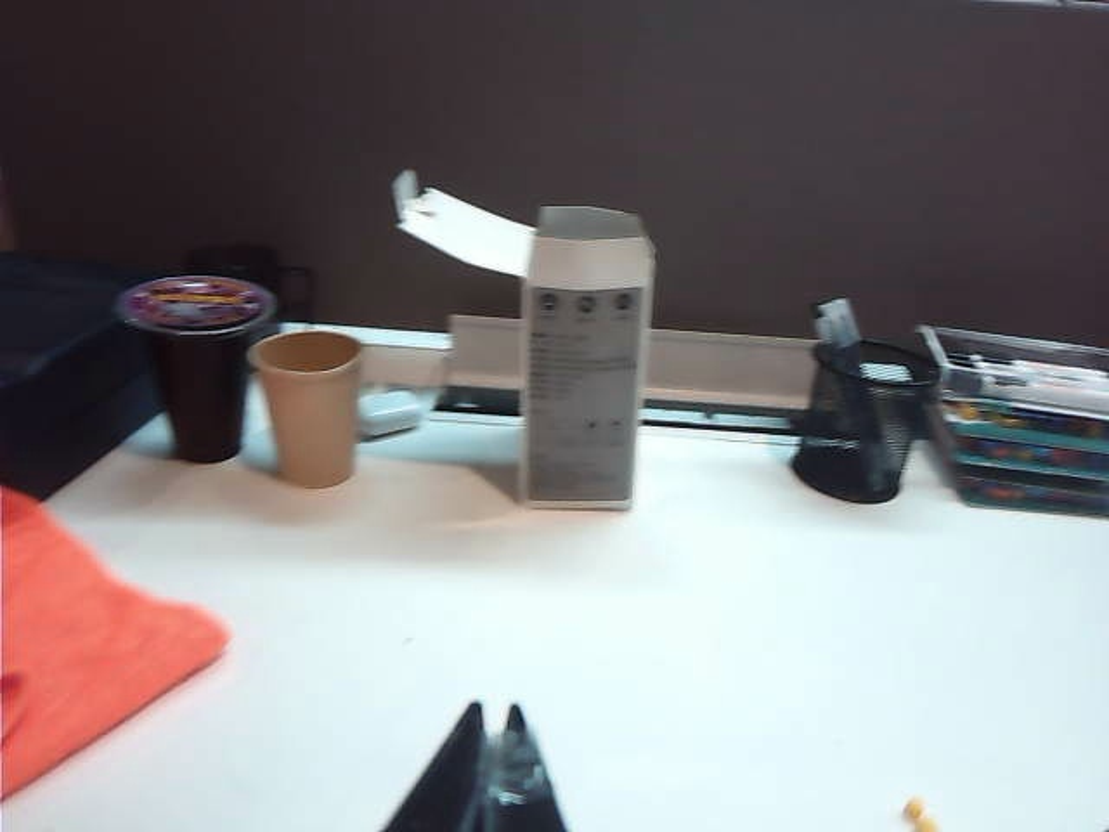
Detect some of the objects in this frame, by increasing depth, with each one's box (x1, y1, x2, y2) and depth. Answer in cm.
red cloth: [0, 489, 229, 796]; 39.2 cm
gray cardboard box: [393, 172, 655, 508]; 47.4 cm
brown paper cup: [250, 331, 362, 489]; 51.3 cm
dark cup with lid: [116, 276, 276, 463]; 51.4 cm
black box: [0, 253, 159, 499]; 54.2 cm
black mesh pen holder: [792, 341, 939, 503]; 57.5 cm
clear plastic organizer: [955, 465, 1109, 517]; 61.1 cm
white plastic object: [359, 390, 425, 439]; 63.0 cm
clear plastic organizer: [918, 326, 1109, 419]; 64.9 cm

